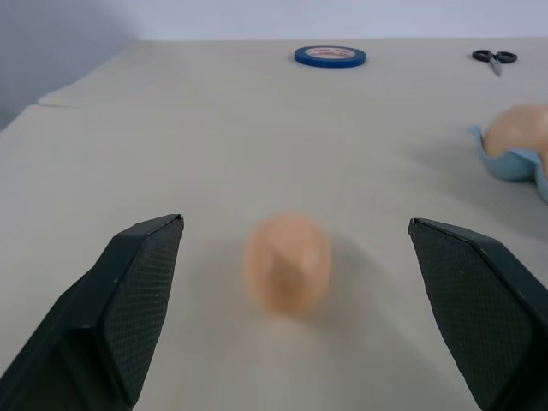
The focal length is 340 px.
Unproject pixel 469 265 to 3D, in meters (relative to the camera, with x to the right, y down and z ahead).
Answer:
(0.043, 0.013, 0.073)

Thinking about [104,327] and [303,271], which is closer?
[104,327]

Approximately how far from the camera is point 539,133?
214mm

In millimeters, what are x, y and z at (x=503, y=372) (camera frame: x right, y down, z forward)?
(43, 32, 63)

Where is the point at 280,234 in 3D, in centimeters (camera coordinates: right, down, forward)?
(0.3, 1.2, 14.9)

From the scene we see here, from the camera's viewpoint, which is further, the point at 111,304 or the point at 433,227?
the point at 433,227

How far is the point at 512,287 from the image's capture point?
62mm

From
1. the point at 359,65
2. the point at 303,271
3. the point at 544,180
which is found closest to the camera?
the point at 303,271

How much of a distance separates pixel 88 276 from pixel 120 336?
13mm

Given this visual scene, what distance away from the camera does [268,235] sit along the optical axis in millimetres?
150

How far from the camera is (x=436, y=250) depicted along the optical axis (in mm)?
88

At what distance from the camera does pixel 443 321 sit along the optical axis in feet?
0.271

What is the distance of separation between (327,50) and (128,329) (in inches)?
25.00

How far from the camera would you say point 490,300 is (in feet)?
0.218

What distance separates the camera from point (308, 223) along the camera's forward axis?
159 millimetres

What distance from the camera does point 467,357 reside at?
7.3 cm

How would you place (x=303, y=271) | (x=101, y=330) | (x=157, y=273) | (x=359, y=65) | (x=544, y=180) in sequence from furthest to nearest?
(x=359, y=65)
(x=544, y=180)
(x=303, y=271)
(x=157, y=273)
(x=101, y=330)

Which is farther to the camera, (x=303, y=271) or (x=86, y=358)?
(x=303, y=271)

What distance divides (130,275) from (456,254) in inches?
2.81

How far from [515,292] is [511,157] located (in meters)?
0.205

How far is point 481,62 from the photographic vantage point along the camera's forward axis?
1.810ft
